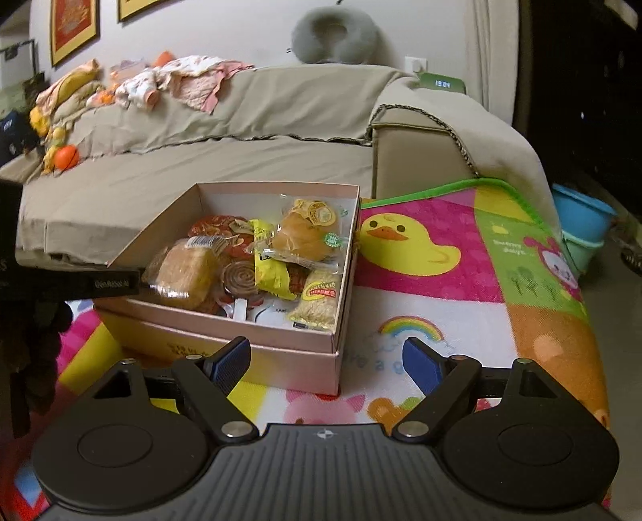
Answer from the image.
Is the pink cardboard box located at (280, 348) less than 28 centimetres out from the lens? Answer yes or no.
yes

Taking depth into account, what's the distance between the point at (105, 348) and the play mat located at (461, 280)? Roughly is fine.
I'd say 36 centimetres.

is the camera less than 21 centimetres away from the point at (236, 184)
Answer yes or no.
no

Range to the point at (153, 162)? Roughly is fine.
The point at (153, 162) sits about 88 centimetres away.

